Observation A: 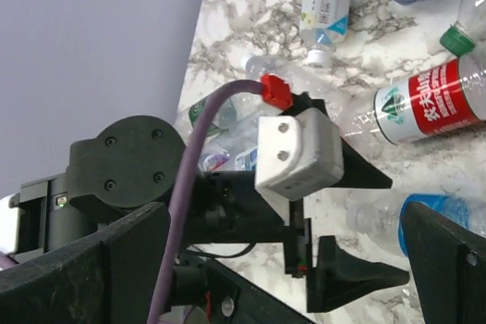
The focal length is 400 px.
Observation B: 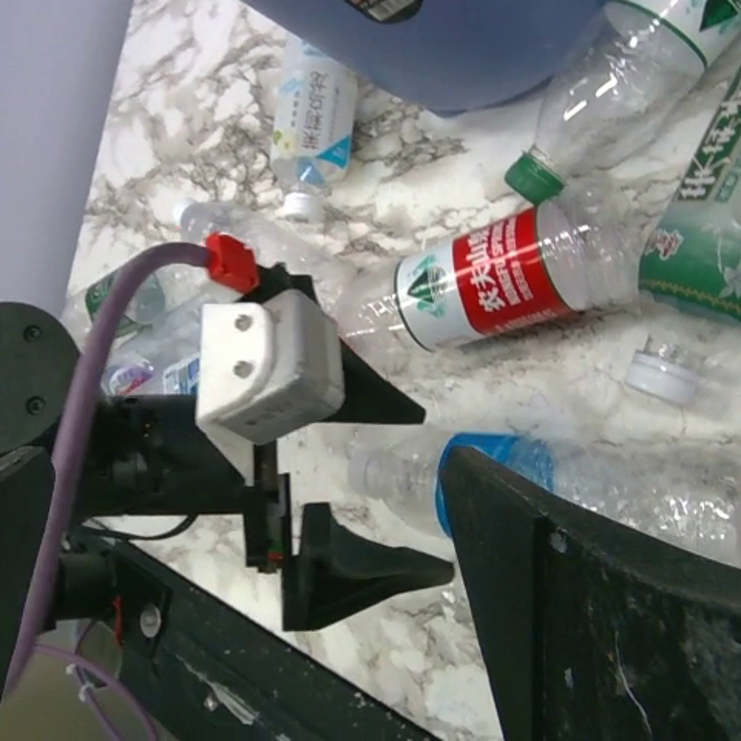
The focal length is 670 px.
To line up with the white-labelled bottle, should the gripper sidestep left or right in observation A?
right
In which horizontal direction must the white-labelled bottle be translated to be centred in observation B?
left
